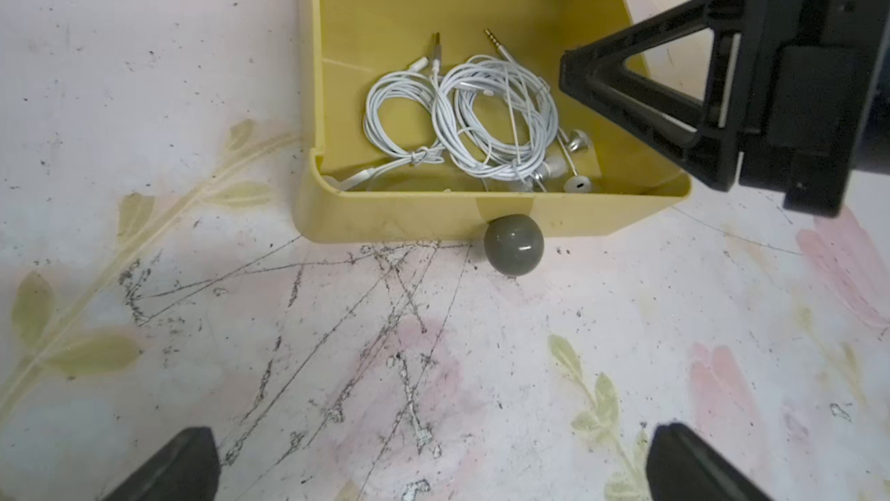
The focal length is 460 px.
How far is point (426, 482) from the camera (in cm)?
19.6
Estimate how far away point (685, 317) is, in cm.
28.5
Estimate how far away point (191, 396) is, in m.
0.18
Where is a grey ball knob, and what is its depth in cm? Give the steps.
Position in the image: (512, 241)
Endpoints: (483, 245), (543, 245)
Apparent span = 543 - 483 = 60 px
Actual span ≈ 2.8 cm
Depth = focal length * actual span / apparent span = 460 * 2.8 / 60 = 21.5 cm
